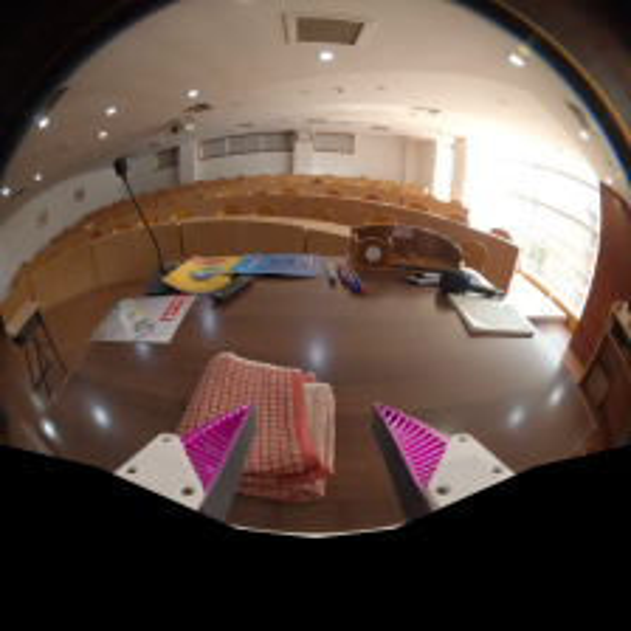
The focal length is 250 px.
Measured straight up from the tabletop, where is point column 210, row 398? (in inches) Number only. 1.7
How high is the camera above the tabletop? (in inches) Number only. 11.6
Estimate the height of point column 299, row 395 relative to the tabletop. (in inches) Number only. 1.1
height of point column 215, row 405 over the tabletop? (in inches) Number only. 1.6
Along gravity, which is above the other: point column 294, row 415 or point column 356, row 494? point column 294, row 415
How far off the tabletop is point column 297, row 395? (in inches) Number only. 1.1
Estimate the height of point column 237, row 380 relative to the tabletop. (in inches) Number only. 1.5
